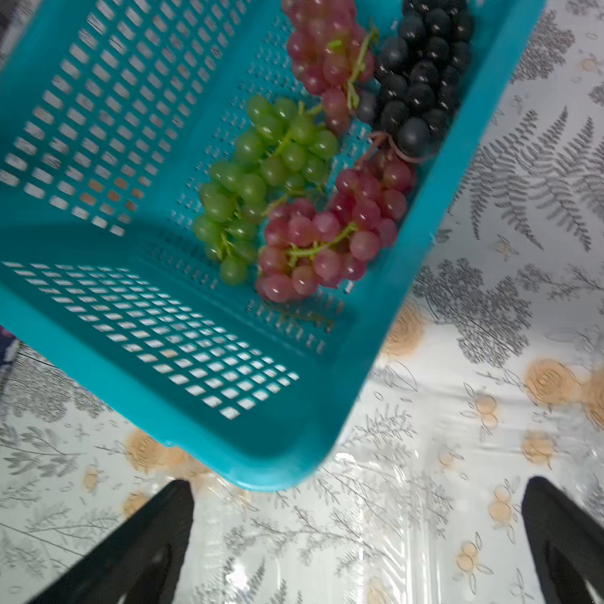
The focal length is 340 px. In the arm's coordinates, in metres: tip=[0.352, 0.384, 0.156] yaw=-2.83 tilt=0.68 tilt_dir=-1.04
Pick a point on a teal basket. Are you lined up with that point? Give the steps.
Teal basket: pixel (62, 206)
Going straight down, the gripper lands at: (389, 427)
Offset right in the picture ≈ -0.221 m
Offset up in the picture ≈ 0.137 m
Picture right, in the arm's axes = (cos(yaw), sin(yaw)) = (cos(-2.83), sin(-2.83)) = (-0.952, -0.307)
Picture up, in the arm's axes = (-sin(yaw), cos(yaw)) = (0.307, -0.952)
Move = offset right * picture right + offset up * picture up = -0.221 * (-0.952, -0.307) + 0.137 * (0.307, -0.952) = (0.252, -0.063) m
Target = tip + move = (0.352, 0.384) + (0.252, -0.063) = (0.604, 0.321) m
Distance to move = sqrt(0.252^2 + (-0.063)^2) = 0.260 m
Lined up (within 0.02 m)? 0.260 >= 0.02, so no
